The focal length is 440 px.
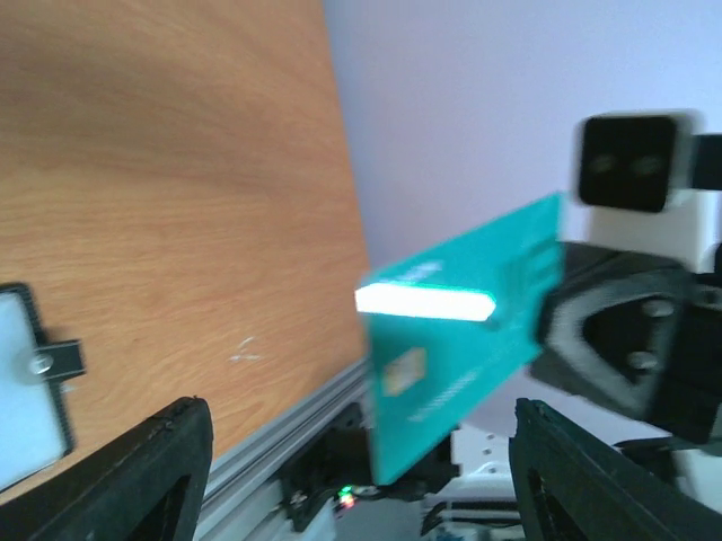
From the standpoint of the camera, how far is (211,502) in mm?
362

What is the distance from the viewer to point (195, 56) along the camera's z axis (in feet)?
1.41

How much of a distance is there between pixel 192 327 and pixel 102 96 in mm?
189

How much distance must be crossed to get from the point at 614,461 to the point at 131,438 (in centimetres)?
7.6

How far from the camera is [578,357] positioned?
146 mm

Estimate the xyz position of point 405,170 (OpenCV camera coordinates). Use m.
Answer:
(0.084, -0.168, 0.767)

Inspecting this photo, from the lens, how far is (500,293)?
118mm

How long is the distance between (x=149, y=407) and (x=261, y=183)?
27.1 cm

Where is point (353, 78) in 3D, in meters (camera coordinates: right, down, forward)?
(-0.007, -0.341, 0.794)

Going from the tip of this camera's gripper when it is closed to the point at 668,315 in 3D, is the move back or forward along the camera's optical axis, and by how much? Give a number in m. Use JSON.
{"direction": "forward", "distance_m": 0.073}

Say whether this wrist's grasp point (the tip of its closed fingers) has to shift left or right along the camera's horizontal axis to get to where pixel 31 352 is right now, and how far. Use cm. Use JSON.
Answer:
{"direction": "left", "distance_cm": 17.8}

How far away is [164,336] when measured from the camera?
1.117 ft

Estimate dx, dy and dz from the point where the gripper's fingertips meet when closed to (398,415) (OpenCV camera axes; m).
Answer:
(0.009, -0.001, 0.003)

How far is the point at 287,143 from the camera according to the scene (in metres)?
0.57

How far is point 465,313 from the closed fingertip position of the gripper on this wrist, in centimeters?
3.6

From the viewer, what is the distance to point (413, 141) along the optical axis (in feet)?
2.49

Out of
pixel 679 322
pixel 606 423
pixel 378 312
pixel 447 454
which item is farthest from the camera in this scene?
pixel 606 423

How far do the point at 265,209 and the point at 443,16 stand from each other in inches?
19.31

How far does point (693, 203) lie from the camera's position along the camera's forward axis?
18.5 cm

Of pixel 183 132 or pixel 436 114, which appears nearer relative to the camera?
pixel 183 132

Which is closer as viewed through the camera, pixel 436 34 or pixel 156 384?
pixel 156 384

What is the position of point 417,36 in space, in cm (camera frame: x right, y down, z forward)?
(10.4, -39.4, 75.0)

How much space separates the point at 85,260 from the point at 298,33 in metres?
0.51

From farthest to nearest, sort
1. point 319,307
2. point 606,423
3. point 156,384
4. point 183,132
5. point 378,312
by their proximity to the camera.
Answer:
1. point 606,423
2. point 319,307
3. point 183,132
4. point 156,384
5. point 378,312

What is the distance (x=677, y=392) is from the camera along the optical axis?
0.17m

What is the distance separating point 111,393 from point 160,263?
0.10 metres

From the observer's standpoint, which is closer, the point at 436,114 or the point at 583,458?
the point at 583,458
